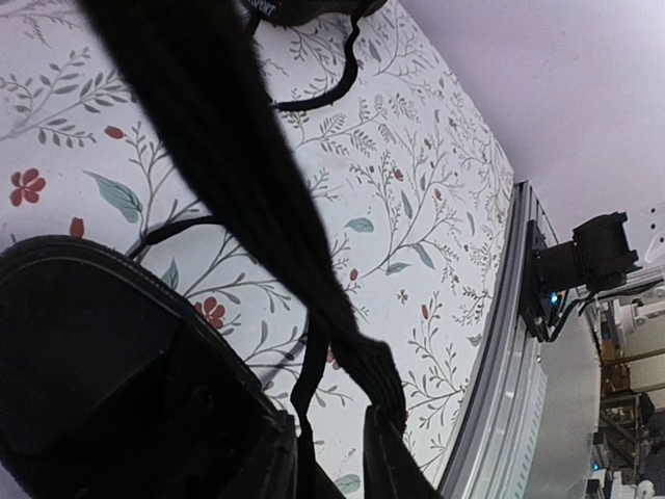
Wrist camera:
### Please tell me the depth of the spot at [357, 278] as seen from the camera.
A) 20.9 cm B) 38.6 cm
A)

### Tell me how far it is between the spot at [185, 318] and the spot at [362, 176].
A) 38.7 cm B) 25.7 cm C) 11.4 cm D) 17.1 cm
D)

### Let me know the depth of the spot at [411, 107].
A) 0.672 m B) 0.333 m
B)

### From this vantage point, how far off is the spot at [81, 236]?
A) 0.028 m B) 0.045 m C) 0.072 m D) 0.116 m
D)

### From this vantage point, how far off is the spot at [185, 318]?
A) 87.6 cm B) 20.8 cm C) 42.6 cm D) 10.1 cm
D)

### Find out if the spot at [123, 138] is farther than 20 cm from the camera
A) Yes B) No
B)

